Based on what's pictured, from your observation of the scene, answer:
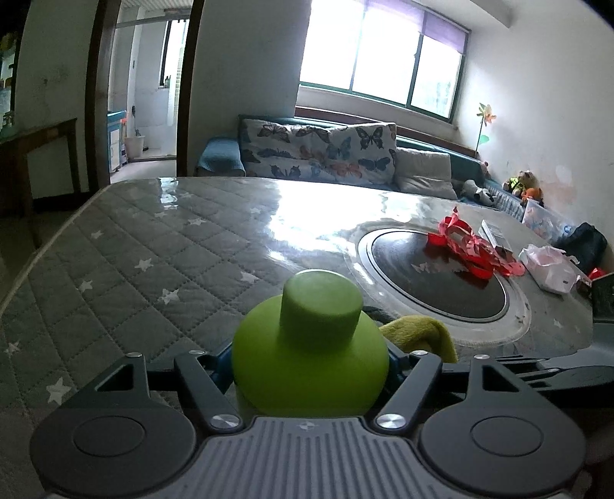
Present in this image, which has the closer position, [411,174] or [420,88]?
[411,174]

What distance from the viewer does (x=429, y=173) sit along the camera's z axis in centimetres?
195.9

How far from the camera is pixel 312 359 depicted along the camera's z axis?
9.6 cm

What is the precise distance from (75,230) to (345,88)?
2.738 m

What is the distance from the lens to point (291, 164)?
163.2 cm

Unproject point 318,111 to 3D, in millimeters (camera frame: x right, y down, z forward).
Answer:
(81, -1263, 2012)

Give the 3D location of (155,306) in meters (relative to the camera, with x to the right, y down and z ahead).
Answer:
(-0.136, 0.032, 0.229)

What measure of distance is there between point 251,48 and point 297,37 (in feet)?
1.061

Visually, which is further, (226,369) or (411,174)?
(411,174)

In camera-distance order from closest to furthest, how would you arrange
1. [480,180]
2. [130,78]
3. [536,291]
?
[536,291] → [480,180] → [130,78]

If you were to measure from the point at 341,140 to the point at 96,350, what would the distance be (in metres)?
1.844

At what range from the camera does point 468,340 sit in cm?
25.6

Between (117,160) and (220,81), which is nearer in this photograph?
(220,81)

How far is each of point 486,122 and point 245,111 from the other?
2.238m

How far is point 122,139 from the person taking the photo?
248.1cm

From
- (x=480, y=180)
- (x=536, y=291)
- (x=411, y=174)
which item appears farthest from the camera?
(x=480, y=180)

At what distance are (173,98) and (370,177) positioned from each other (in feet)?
9.310

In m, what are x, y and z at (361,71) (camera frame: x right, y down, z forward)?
(0.517, -1.956, 2.264)

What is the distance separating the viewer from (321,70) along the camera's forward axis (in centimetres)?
221.0

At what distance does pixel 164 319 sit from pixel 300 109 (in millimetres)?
2190

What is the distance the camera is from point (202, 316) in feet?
0.761

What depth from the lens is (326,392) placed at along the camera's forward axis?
0.304 feet

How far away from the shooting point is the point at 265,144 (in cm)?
159.8
